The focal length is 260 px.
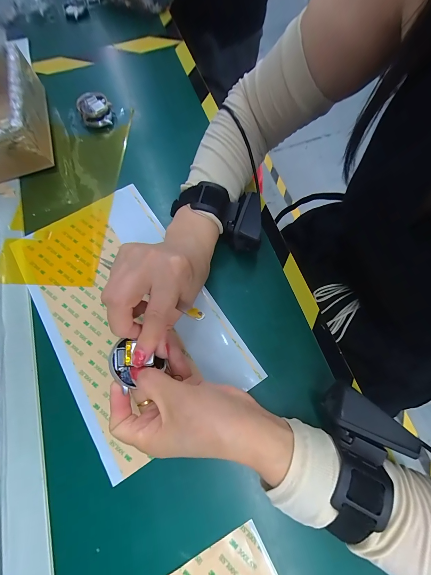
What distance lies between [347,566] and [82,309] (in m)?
0.34

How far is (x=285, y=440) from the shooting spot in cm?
17.7

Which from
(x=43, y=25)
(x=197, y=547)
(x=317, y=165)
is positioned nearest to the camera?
(x=197, y=547)

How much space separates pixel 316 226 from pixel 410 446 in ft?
1.08

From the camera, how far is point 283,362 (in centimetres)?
25.9

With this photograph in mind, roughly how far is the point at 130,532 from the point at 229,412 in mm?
152

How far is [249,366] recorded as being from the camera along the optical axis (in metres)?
0.26

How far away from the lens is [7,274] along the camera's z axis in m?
0.30

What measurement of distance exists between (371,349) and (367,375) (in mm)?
40

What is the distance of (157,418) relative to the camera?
18.1 cm

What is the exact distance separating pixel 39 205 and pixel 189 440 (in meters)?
0.39

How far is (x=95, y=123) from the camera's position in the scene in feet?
1.30

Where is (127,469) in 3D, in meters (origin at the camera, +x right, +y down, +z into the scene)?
(-0.080, 0.165, 0.226)

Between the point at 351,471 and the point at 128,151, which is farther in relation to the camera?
the point at 128,151

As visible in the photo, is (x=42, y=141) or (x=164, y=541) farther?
(x=42, y=141)

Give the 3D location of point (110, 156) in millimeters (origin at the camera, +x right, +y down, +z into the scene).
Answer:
(-182, -226, 464)

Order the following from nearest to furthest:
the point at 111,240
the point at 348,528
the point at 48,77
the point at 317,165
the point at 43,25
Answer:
the point at 348,528 → the point at 111,240 → the point at 48,77 → the point at 43,25 → the point at 317,165

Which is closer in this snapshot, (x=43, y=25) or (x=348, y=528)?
(x=348, y=528)

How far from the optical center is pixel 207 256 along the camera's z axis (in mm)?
253

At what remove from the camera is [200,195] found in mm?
268

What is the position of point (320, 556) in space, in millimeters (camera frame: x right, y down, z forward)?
(85, 218, 197)

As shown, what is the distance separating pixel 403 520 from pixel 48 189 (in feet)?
1.70

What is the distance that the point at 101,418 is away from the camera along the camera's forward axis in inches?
9.50
